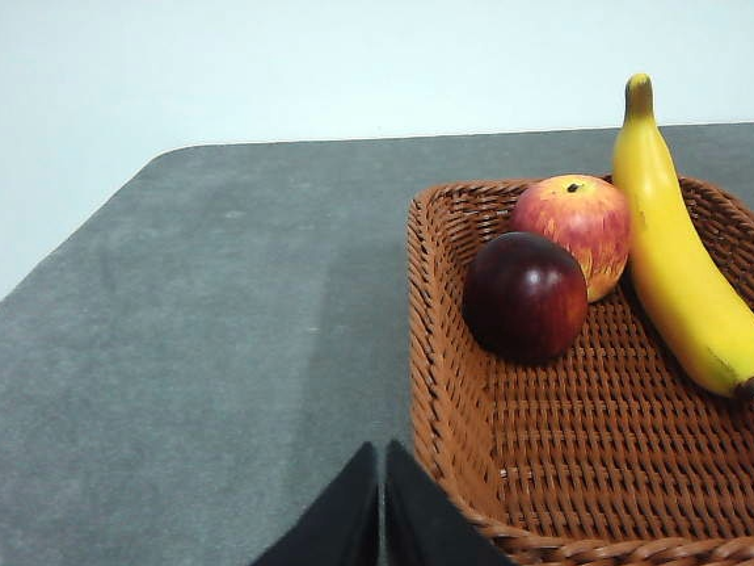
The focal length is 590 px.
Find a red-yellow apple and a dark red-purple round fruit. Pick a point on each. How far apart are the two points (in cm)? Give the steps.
Red-yellow apple: at (575, 222), depth ≈ 32.5 cm
Dark red-purple round fruit: at (525, 296), depth ≈ 28.9 cm
Gap across the image ≈ 5.4 cm
Depth gap = 32.5 − 28.9 = 3.6 cm
Straight-line distance = √(gap across the image² + depth gap²) = √(5.4² + 3.6²) = 6.5 cm
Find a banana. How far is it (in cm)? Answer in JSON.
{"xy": [682, 261], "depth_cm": 32.0}
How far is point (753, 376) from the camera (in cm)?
25.9
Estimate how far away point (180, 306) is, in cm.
40.1
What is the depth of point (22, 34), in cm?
64.6
